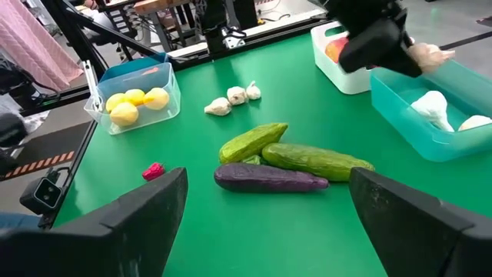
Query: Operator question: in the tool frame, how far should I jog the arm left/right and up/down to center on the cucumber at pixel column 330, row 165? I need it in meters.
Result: To line the gripper up with the cucumber at pixel column 330, row 165 in its own frame, it should move 0.110 meters to the right and 0.111 meters down.
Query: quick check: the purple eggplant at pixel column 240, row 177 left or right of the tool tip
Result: It's left for the purple eggplant at pixel column 240, row 177.
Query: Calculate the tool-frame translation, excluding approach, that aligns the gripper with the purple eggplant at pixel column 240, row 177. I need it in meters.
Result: Move 0.023 meters to the left and 0.131 meters down.
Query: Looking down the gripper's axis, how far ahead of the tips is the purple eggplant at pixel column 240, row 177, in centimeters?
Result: 23.4 centimeters.
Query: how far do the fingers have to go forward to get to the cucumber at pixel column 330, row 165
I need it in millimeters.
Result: 234 millimeters or so.
